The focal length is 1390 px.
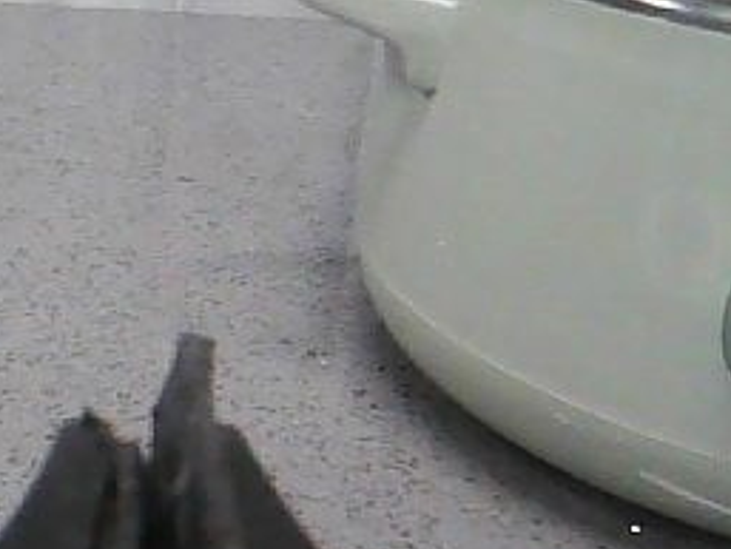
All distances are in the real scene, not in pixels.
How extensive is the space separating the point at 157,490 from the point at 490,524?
0.249m

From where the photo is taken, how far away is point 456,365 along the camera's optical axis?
36.9cm

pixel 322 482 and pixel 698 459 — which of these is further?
pixel 322 482

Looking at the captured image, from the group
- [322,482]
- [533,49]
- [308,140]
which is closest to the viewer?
[533,49]

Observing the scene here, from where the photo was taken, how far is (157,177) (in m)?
0.546

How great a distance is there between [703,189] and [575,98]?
3.5 centimetres

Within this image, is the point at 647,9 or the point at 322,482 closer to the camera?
the point at 647,9

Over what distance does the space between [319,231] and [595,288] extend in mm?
194

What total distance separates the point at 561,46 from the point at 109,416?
15.5 centimetres

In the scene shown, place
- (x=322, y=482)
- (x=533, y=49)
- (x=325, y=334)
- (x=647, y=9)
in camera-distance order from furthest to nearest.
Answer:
(x=325, y=334)
(x=322, y=482)
(x=533, y=49)
(x=647, y=9)

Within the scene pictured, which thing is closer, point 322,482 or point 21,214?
point 322,482

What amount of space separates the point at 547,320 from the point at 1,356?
0.160m

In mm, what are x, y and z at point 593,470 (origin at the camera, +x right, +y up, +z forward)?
(54, -47, 355)

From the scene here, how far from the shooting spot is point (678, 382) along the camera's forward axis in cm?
33.0

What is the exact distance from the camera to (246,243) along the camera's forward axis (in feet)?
1.638

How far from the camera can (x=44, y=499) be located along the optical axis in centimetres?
10.5

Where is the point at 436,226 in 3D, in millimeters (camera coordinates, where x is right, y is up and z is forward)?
(18, 13, 368)

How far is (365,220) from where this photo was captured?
0.414m

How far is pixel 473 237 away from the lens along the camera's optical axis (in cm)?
35.7

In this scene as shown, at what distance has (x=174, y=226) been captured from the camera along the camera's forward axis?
50.5cm

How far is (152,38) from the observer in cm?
72.4

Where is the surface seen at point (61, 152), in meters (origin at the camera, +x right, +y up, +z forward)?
(-0.124, 0.050, 0.559)

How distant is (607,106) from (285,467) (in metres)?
0.124
